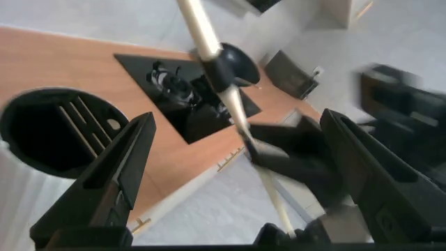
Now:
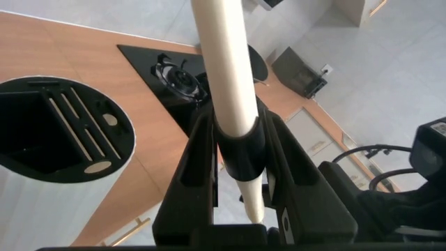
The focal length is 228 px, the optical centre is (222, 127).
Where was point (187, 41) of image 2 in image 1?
[180, 48]
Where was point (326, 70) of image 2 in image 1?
[317, 72]
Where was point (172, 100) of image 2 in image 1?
[168, 105]
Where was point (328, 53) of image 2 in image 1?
[318, 55]
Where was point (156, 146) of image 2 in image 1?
[155, 149]
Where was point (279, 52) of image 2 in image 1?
[271, 56]
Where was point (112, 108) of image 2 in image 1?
[115, 114]
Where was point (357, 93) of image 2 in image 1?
[347, 93]
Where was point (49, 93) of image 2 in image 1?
[60, 102]
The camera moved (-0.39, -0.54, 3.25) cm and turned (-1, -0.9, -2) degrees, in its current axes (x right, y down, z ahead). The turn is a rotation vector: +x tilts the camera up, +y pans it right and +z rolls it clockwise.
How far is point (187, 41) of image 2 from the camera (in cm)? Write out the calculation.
Same point in image 1: (180, 48)
Lens distortion: small
With the camera's turn undone = (180, 48) rotated by (1, 0.9, 2) degrees = (186, 42)
Shift in x = 186 - 187 = -1 px, too small to triangulate
Estimated depth: about 102.1 cm
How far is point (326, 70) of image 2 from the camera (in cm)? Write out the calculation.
Same point in image 1: (317, 72)
Lens distortion: small
With the camera's turn undone = (317, 72) rotated by (1, 0.9, 2) degrees = (324, 71)
Shift in x = 324 - 326 = -2 px, too small to triangulate
Estimated depth: about 173.8 cm
